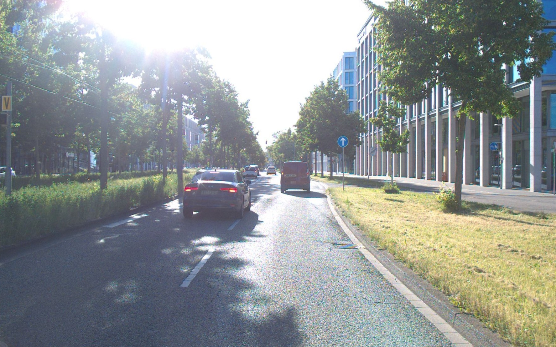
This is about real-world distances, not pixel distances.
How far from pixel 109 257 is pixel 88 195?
721cm

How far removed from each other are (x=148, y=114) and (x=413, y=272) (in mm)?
62074

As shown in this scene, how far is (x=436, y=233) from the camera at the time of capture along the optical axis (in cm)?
1020

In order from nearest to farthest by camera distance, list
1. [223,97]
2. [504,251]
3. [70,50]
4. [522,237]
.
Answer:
[504,251] → [522,237] → [70,50] → [223,97]

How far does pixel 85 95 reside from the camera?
44.4 metres

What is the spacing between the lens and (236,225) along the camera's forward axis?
13.0 m

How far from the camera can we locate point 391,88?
18.5 metres

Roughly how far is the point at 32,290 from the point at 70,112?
132 feet

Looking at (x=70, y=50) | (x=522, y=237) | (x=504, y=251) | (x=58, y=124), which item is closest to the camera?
(x=504, y=251)

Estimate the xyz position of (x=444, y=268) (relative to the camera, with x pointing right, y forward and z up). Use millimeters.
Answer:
(2228, 6765, -1210)

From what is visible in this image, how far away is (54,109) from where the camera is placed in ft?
120

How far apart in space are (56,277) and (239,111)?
163 feet

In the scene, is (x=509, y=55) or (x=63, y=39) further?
(x=509, y=55)

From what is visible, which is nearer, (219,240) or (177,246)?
(177,246)

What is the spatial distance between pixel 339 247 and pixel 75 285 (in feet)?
16.9

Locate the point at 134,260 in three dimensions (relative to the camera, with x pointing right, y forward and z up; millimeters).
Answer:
(-2263, 8056, -1315)

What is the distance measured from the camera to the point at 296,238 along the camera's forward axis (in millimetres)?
11110

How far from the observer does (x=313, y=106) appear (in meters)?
57.1

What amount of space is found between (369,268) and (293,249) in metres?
1.87

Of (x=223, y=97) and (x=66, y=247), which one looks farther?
(x=223, y=97)

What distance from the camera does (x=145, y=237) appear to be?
10.6 m

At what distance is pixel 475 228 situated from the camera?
11795 mm

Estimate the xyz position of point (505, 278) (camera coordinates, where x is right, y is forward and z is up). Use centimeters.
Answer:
(267, 591, -117)
